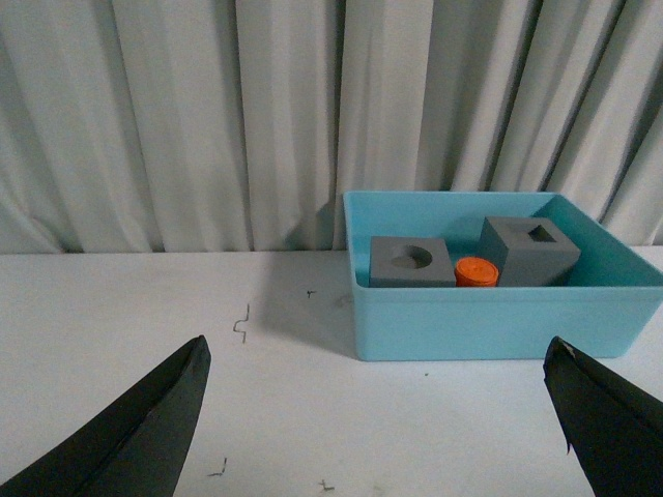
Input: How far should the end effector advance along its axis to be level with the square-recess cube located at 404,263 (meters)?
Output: Approximately 0.323 m.
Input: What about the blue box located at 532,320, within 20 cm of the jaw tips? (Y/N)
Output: N
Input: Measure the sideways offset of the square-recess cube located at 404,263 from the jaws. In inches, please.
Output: For the square-recess cube located at 404,263: 2.9 in to the right.
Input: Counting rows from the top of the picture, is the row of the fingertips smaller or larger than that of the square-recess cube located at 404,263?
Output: The row number is larger for the fingertips.
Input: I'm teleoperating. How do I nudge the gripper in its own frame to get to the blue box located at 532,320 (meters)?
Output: Measured from the fingertips in the gripper's own frame, the blue box located at 532,320 lies 0.193 m to the right, 0.193 m down and 0.245 m forward.
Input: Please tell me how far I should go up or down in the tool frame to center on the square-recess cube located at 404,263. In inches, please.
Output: The gripper's vertical error to the square-recess cube located at 404,263, expressed in its own frame, is 6.8 in down.
